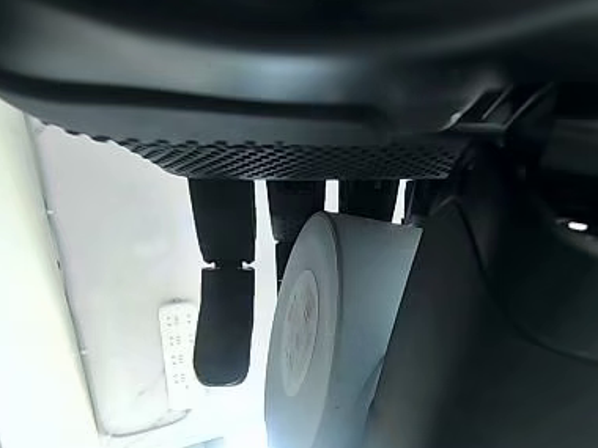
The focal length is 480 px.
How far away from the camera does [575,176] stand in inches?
2.30

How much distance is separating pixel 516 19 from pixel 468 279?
32 millimetres

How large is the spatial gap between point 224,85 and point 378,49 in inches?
0.76

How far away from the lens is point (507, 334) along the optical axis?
6.0 centimetres

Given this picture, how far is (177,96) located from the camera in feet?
0.212

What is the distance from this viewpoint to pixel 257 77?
6.1 cm

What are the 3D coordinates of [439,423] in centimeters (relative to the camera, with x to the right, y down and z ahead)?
(2.1, 3.0, 6.8)

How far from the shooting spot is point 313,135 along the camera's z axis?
0.070 m

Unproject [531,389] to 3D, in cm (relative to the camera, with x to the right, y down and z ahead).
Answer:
(3.1, 2.2, 6.0)

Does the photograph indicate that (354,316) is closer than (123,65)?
No

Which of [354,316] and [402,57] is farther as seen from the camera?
[354,316]

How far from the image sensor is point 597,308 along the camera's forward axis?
0.053 m

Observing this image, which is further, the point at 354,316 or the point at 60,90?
the point at 354,316

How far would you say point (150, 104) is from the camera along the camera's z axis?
6.6 cm

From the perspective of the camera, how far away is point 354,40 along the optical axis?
0.057 m

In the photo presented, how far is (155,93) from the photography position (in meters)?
0.064

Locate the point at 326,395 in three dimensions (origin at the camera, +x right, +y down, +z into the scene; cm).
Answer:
(0.6, 3.5, 9.4)

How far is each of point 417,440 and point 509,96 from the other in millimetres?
52

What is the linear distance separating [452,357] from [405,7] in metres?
0.046

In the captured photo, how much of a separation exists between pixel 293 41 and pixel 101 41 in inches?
0.85
